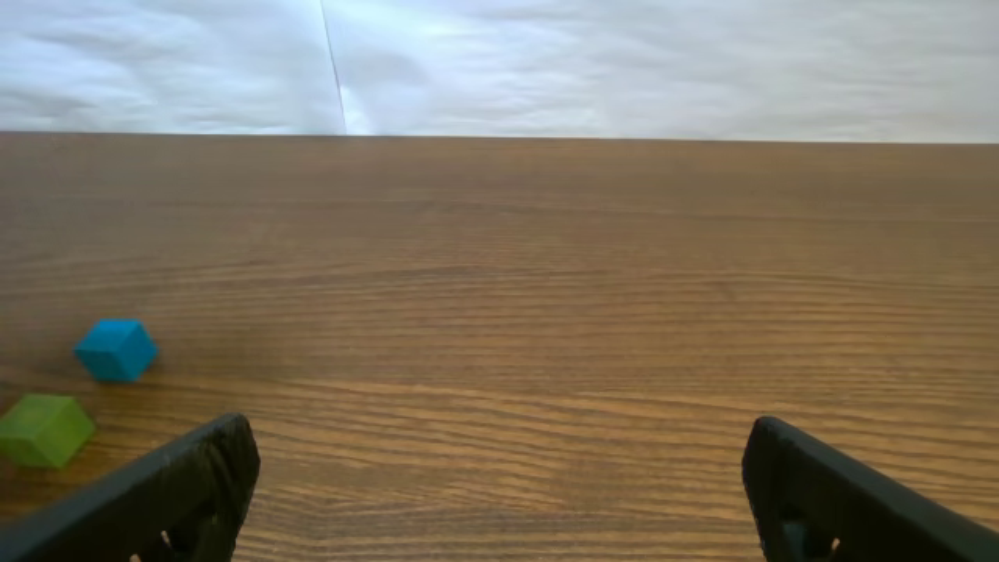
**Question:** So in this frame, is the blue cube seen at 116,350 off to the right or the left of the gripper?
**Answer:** left

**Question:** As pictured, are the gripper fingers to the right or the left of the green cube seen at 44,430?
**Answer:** right

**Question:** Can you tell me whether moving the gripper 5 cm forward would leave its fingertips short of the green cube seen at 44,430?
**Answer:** yes

